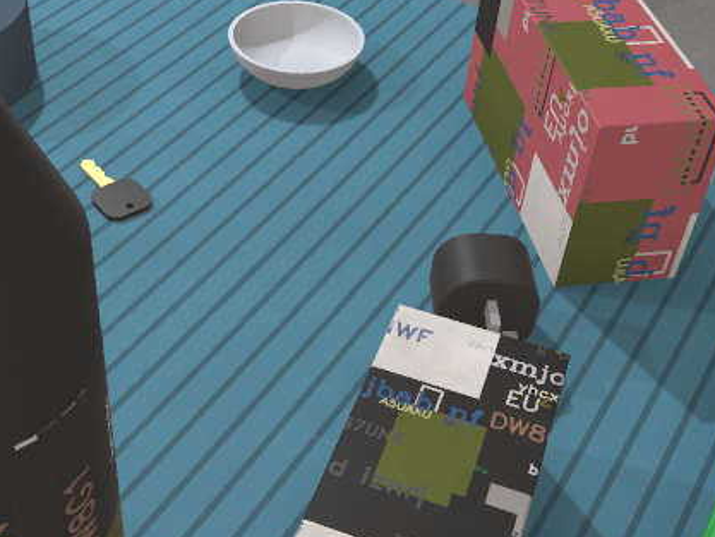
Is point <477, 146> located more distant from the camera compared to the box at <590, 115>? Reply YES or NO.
YES
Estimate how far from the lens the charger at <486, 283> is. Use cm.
47.3cm
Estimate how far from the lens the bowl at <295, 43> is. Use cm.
67.3cm
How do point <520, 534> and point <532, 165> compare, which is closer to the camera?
Point <520, 534>
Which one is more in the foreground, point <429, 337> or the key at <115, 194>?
Point <429, 337>
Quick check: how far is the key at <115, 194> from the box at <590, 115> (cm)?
23.9cm
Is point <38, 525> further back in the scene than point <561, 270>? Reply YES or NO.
NO
